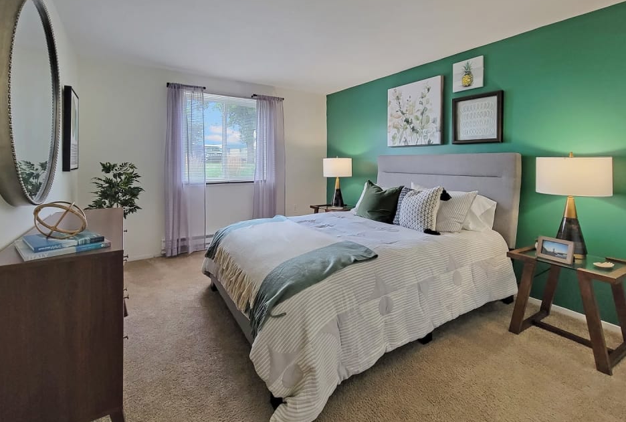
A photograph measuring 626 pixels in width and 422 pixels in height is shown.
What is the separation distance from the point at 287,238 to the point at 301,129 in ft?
10.4

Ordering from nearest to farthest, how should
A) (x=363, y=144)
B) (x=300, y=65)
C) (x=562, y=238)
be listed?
1. (x=562, y=238)
2. (x=300, y=65)
3. (x=363, y=144)

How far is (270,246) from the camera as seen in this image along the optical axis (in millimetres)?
2269

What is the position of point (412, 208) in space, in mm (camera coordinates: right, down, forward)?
(888, -17, 2938)

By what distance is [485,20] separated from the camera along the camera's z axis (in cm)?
265

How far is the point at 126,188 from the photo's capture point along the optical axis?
10.2 ft

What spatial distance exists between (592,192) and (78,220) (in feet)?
10.5

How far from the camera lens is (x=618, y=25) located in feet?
7.84

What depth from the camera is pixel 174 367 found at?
1.98m

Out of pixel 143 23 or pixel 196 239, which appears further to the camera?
pixel 196 239

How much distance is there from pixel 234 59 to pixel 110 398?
3373 millimetres

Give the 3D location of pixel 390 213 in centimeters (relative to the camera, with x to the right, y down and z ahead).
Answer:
(75, 2, 319)

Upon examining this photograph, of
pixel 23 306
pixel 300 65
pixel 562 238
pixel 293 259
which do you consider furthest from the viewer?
pixel 300 65

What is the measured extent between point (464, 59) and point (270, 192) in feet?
9.70

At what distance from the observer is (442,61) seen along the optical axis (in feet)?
11.8

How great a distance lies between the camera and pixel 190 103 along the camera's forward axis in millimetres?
4192

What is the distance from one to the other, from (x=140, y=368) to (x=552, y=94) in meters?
3.69

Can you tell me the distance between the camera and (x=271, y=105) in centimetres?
479

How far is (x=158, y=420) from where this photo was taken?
1569 millimetres

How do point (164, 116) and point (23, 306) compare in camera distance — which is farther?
point (164, 116)

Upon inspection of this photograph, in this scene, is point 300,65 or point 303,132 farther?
point 303,132

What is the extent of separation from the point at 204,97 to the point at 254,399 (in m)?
3.82

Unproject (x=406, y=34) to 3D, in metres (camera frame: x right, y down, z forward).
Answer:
(0.83, -1.56, 2.93)
